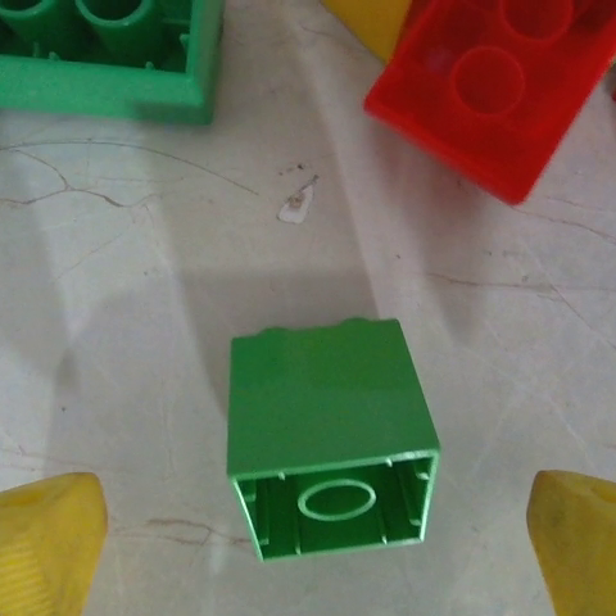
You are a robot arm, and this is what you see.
Suppose the picture is mirrored left-to-right. Is the green lego at x=334, y=448 then to the right or left of the red lego at x=488, y=80?

Right.

Imagine showing someone this image flipped left-to-right; which object would they see farther left, the green lego at x=334, y=448 or the red lego at x=488, y=80?

The red lego.

